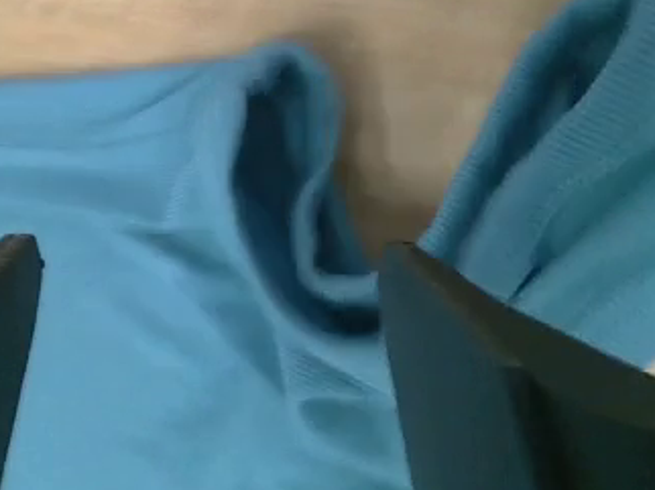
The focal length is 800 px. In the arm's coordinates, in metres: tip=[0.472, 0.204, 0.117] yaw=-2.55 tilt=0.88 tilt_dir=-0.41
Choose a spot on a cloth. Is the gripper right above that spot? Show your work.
Cloth: pixel (208, 480)
Going straight down, the gripper lands at: (392, 178)
Gap right in the picture ≈ -0.068 m
Gap up in the picture ≈ -0.121 m
Picture right, in the arm's axes = (cos(yaw), sin(yaw)) = (cos(-2.55), sin(-2.55)) = (-0.830, -0.558)
Picture up, in the arm's axes = (-sin(yaw), cos(yaw)) = (0.558, -0.830)
Move = gap right × picture right + gap up × picture up = -0.068 × (-0.830, -0.558) + (-0.121) × (0.558, -0.830) = (-0.011, 0.138) m
Target = tip + move = (0.472, 0.204) + (-0.011, 0.138) = (0.461, 0.342) m
Length of the move = √((-0.011)² + 0.138²) = 0.138 m
Lined up (within 0.02 m)? 0.138 ≥ 0.02, so no
